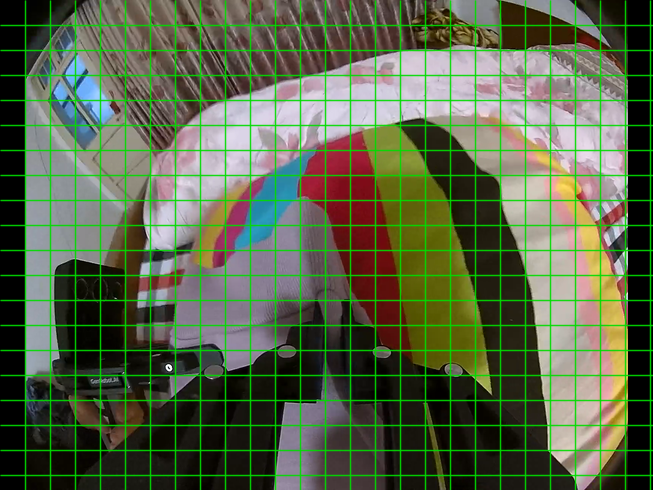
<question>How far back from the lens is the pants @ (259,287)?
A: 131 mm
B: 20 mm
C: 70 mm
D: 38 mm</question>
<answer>A: 131 mm</answer>
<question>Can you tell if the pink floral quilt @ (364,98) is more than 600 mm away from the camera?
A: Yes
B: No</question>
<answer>B: No</answer>
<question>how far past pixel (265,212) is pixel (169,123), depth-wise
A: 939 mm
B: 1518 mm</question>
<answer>A: 939 mm</answer>
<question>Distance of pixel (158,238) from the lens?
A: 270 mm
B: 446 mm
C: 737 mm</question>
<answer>B: 446 mm</answer>
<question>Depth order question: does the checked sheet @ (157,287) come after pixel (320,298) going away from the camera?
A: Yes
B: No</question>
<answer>A: Yes</answer>
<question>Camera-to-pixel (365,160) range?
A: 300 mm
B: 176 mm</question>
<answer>B: 176 mm</answer>
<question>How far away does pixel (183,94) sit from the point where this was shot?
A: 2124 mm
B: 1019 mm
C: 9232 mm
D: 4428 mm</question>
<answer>B: 1019 mm</answer>
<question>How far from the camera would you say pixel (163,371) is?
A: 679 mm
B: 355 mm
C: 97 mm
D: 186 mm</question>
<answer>C: 97 mm</answer>
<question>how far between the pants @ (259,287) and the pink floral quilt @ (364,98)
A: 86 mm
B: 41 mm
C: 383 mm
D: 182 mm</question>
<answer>C: 383 mm</answer>
